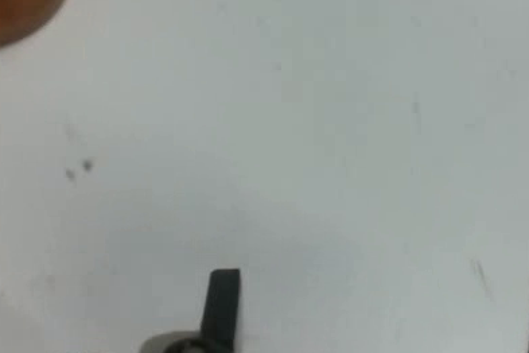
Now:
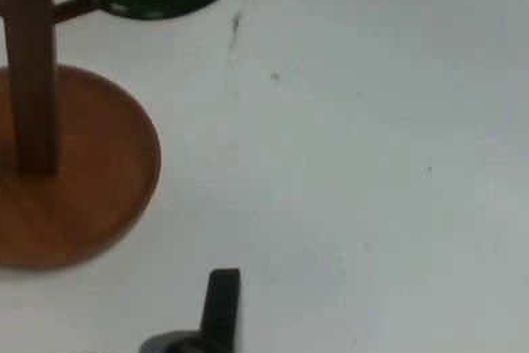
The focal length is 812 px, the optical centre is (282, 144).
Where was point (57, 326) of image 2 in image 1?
[8, 92]
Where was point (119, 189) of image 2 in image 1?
out of view
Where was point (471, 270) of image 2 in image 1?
out of view
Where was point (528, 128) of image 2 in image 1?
out of view
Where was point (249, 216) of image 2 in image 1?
out of view
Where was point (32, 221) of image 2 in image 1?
out of view
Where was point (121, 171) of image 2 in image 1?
out of view
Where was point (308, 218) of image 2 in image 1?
out of view
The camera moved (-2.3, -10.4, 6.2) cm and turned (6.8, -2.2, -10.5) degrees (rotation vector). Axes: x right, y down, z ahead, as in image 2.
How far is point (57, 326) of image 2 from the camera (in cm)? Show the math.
Same point in image 1: (8, 92)
Lens distortion: small
Without the rotation = (8, 92) rotated by (-6.8, 2.2, 10.5) degrees = (48, 143)
Shift in y = 143 - 326 = -183 px
Pixels from centre = 143 - 144 = -1 px
Depth = (focal length * move down - pixels from centre * move ahead) / shift = (812 * (-10.4) - (-1) * 6.2) / (-183) = (-8444.8 - (-6.2)) / (-183) = -8438.6 / (-183) = 46.1 cm
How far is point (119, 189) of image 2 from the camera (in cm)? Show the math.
Same point in image 1: out of view, so can't triangulate
Estimated depth: about 51.6 cm
